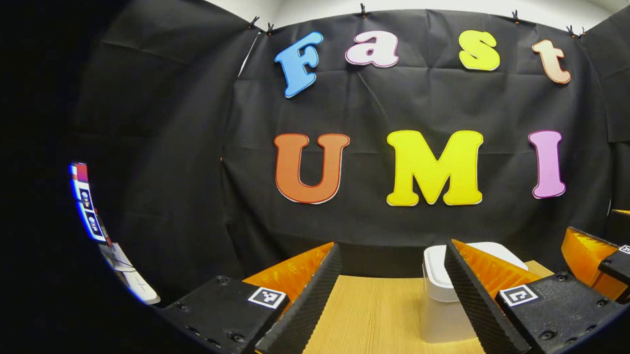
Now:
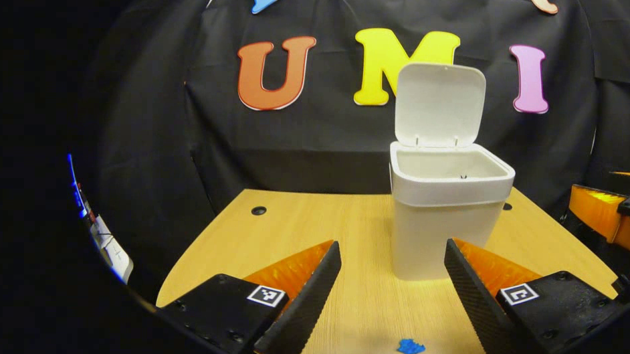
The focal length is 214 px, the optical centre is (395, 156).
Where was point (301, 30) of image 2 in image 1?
[334, 125]
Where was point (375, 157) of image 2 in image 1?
[407, 250]
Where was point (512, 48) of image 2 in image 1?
[531, 136]
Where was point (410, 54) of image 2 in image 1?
[438, 157]
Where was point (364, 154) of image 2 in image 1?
[398, 248]
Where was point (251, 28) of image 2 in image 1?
[286, 114]
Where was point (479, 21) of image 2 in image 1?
[499, 110]
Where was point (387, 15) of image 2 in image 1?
[415, 114]
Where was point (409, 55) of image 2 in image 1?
[437, 158]
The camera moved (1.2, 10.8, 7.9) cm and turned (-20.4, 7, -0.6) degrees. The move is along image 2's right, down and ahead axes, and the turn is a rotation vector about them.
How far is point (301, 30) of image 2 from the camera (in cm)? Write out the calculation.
Same point in image 1: (334, 125)
Lens distortion: too large to triangulate
Estimated depth ≈ 53.7 cm
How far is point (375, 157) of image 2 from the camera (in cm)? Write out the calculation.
Same point in image 1: (407, 250)
Lens distortion: too large to triangulate
Estimated depth ≈ 68.7 cm
